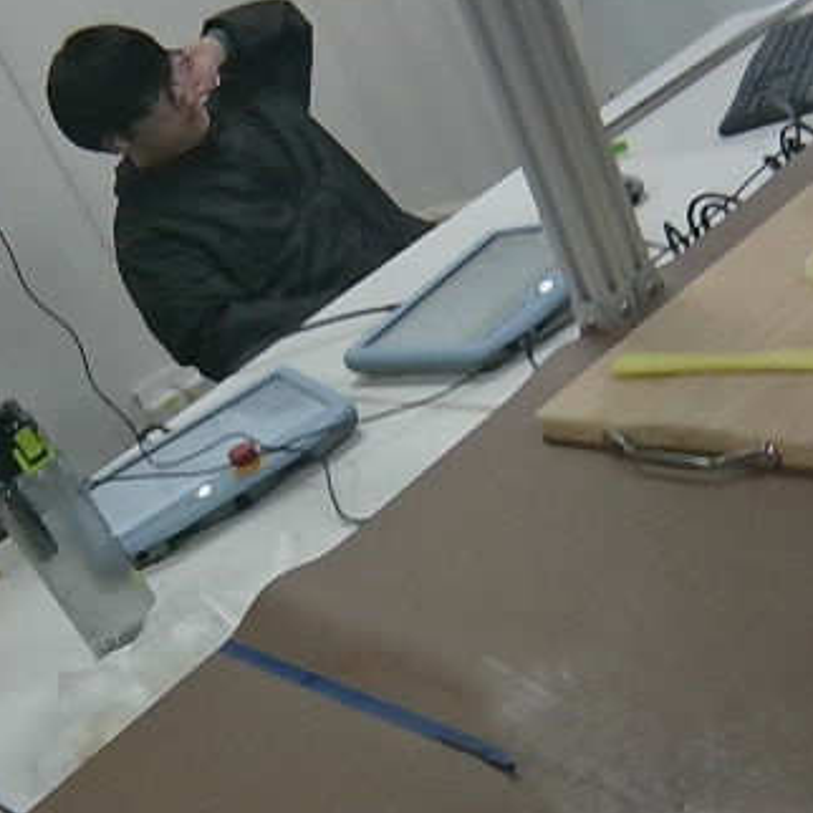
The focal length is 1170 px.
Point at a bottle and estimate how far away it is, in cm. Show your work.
Pixel: (41, 498)
Edge pixels: (23, 549), (93, 503)
Apparent size = √((93 − 23)² + (549 − 503)²) = 84 px
True size ≈ 6.4 cm
Depth = focal length × true size / apparent size = 1170 × 6.4 / 84 = 89.1 cm
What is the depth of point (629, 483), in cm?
66.5
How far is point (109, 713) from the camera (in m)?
0.817
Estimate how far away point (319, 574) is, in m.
0.727
